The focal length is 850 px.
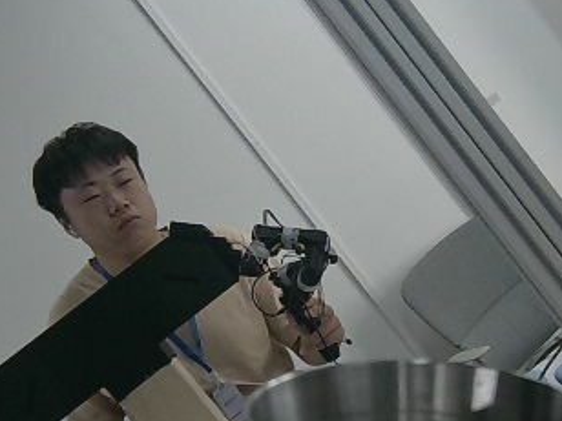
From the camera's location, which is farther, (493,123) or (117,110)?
(117,110)

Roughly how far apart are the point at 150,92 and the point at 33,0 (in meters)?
0.434

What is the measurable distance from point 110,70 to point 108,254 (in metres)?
1.118

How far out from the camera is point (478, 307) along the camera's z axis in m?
2.484

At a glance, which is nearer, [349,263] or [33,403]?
[33,403]

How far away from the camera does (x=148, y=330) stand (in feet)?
4.158

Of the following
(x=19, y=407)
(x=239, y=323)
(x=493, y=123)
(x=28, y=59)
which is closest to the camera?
(x=493, y=123)

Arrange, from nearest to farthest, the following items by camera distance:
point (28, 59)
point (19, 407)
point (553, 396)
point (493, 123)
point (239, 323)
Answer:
1. point (553, 396)
2. point (493, 123)
3. point (19, 407)
4. point (239, 323)
5. point (28, 59)

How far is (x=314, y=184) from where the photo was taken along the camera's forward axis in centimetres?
265.4

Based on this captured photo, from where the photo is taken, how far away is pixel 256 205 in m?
2.627

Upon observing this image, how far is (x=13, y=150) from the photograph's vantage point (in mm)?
2576

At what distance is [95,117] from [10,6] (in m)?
0.413

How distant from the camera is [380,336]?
262.1 centimetres

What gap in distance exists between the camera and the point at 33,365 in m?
1.254

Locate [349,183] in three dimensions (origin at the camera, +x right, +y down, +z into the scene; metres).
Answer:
(0.216, -0.086, 2.665)

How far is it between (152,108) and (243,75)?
0.974 feet

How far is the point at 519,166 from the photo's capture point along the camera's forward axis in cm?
68.1

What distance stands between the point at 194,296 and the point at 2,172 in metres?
1.475

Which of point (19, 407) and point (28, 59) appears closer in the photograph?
point (19, 407)

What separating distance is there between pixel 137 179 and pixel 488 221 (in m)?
1.070

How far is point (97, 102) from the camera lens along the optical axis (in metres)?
2.618

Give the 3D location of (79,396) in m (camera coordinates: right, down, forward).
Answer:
(-0.295, 0.274, 1.258)

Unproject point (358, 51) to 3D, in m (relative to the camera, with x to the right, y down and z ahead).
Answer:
(0.063, -0.127, 0.687)
